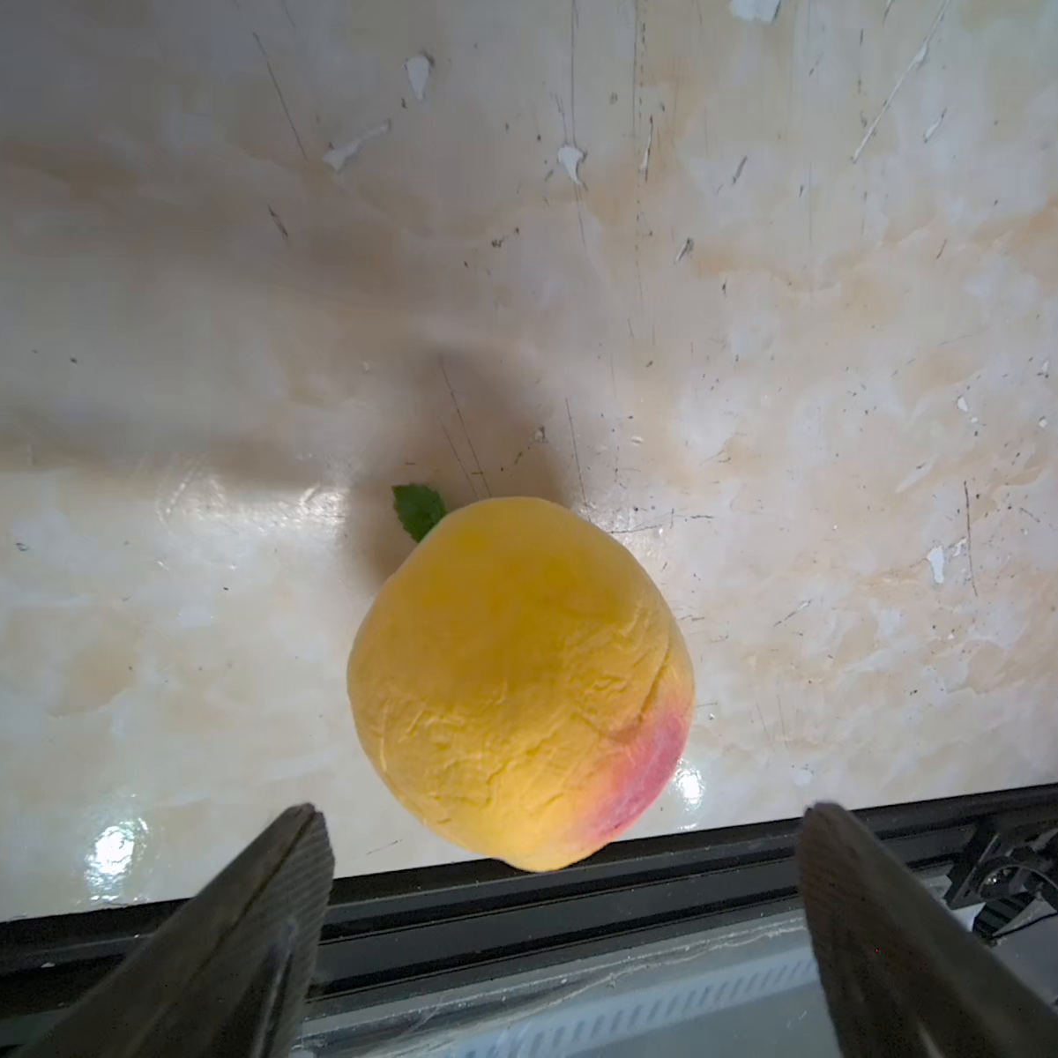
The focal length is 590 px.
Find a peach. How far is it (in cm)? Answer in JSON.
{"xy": [518, 683], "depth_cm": 10.6}
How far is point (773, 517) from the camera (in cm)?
20.3
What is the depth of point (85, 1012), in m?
0.06
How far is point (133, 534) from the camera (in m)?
0.14
